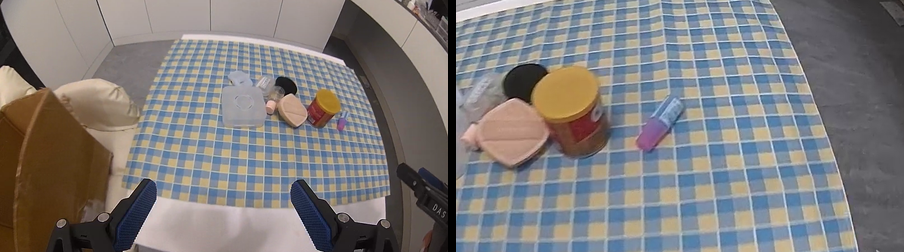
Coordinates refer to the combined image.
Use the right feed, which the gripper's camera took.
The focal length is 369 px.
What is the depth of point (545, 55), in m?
0.41
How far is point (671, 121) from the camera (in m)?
0.33
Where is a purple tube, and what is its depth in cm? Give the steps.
Pixel: (660, 122)
Endpoints: (639, 148), (680, 100)
Size in pixels = sqrt((680 - 639)^2 + (148 - 100)^2) = 63 px
Actual size ≈ 5.8 cm
Distance = focal length * actual size / size in pixels = 369 * 5.8 / 63 = 34.0 cm
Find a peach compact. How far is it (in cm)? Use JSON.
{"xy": [513, 133], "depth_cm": 32.3}
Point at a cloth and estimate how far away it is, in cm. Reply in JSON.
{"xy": [614, 215], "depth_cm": 29.7}
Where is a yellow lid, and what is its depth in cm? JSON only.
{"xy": [573, 112], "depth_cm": 27.9}
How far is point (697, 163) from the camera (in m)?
0.32
